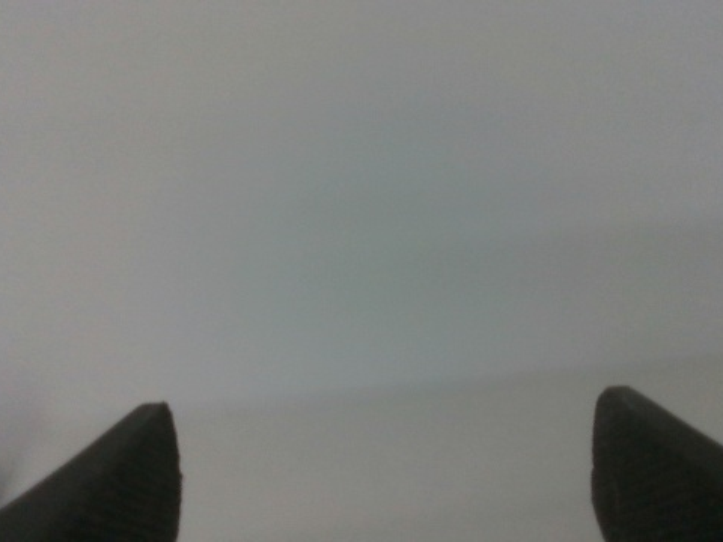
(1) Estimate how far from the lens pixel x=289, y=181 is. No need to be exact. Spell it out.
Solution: Fifty-eight centimetres.
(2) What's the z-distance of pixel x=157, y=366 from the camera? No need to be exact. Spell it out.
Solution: Sixty-four centimetres.
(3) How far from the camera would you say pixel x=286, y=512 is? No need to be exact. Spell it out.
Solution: Fifty-four centimetres.
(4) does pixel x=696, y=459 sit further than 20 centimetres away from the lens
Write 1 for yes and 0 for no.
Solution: 0
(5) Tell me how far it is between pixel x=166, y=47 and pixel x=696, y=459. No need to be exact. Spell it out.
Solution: Fifty-two centimetres.
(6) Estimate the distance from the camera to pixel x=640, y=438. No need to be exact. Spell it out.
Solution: Ten centimetres.
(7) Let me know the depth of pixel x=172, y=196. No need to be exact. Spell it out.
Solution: Fifty-eight centimetres.
